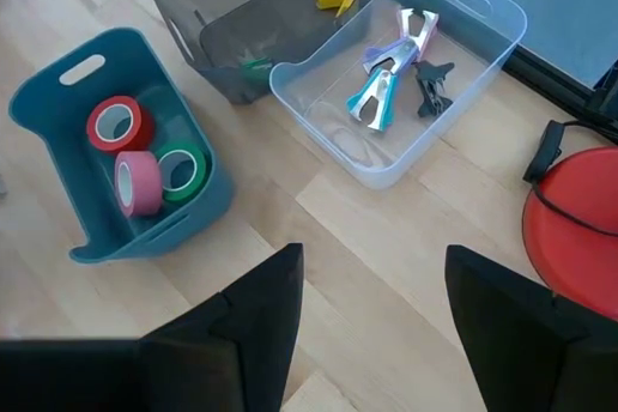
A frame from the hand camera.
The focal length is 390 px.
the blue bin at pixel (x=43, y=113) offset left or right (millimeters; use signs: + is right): -305
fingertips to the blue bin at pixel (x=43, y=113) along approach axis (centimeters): 28.7
